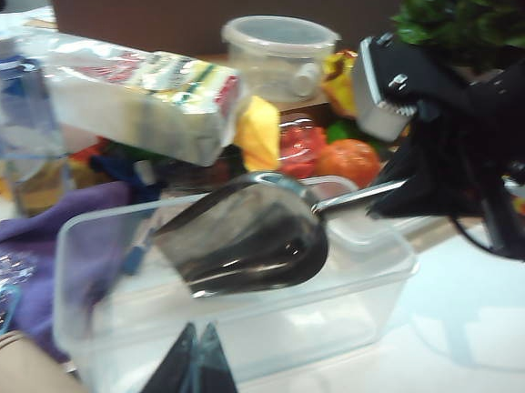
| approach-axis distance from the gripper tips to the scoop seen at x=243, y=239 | 23.2 cm |
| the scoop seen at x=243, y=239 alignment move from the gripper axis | Right 0.9 cm, down 15.1 cm |
